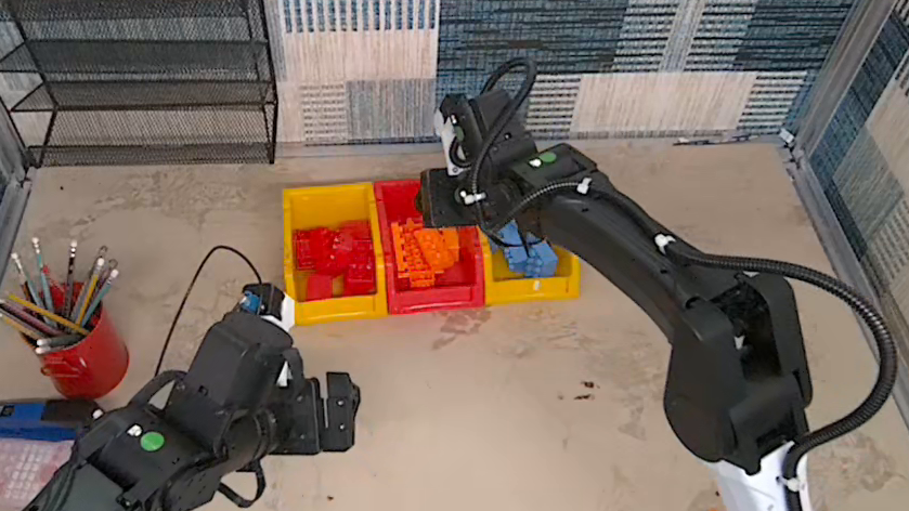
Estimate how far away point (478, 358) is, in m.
1.024
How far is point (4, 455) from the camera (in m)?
0.917
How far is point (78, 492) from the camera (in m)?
0.517
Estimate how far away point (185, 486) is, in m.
0.542
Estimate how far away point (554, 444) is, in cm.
93.7
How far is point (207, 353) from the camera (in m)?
0.588
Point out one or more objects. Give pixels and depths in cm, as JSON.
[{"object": "blue stapler", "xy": [15, 420], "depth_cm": 92.4}]
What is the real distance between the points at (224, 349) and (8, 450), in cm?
48.4
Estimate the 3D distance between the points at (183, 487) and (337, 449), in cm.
19.1
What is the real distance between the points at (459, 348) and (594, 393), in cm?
16.9
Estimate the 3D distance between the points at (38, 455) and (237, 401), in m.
0.441
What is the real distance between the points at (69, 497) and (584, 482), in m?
0.589
